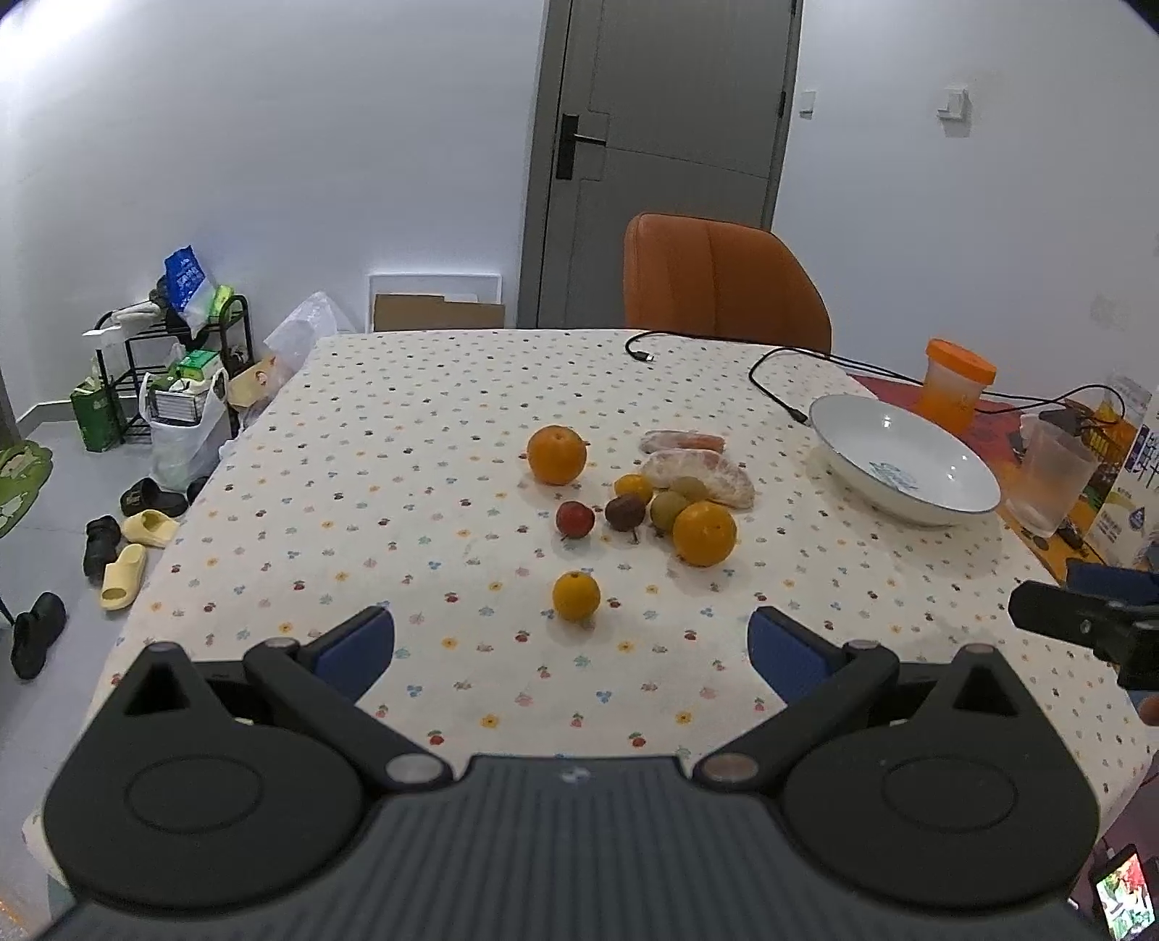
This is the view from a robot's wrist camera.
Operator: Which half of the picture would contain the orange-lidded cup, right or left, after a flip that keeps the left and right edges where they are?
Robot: right
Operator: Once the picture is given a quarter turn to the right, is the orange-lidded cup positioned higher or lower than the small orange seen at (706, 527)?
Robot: lower
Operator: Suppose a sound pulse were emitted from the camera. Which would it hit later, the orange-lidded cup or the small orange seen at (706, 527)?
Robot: the orange-lidded cup
